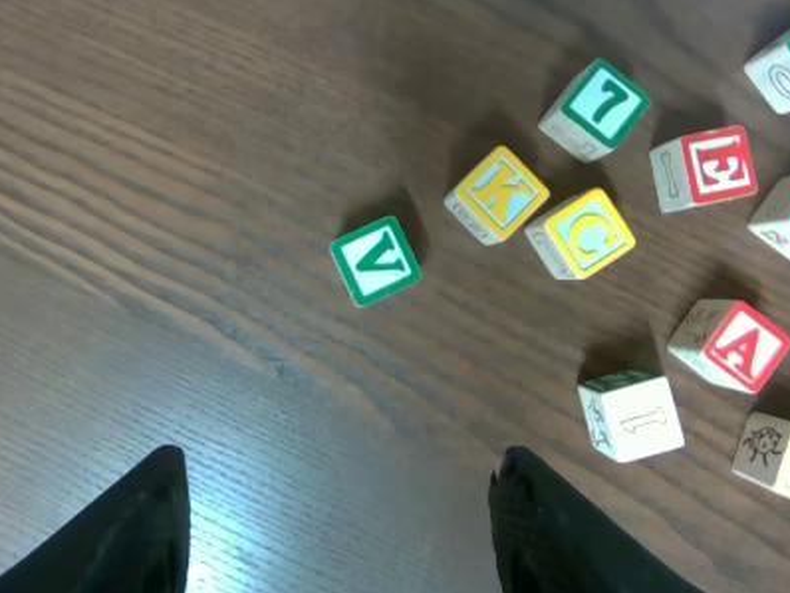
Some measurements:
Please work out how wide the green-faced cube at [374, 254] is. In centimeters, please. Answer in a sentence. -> The width of the green-faced cube at [374, 254] is 3.1 centimeters.
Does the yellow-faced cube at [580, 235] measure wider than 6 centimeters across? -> No
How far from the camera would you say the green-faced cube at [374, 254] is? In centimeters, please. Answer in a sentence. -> Along the camera's viewing axis, the green-faced cube at [374, 254] is 26.9 centimeters out.
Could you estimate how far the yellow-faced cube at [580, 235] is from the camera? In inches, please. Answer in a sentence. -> The range from the camera to the yellow-faced cube at [580, 235] is 10.7 inches.
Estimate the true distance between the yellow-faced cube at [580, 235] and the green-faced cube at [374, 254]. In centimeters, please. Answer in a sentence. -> Measured in 3D, the distance from the yellow-faced cube at [580, 235] to the green-faced cube at [374, 254] is 8.7 centimeters.
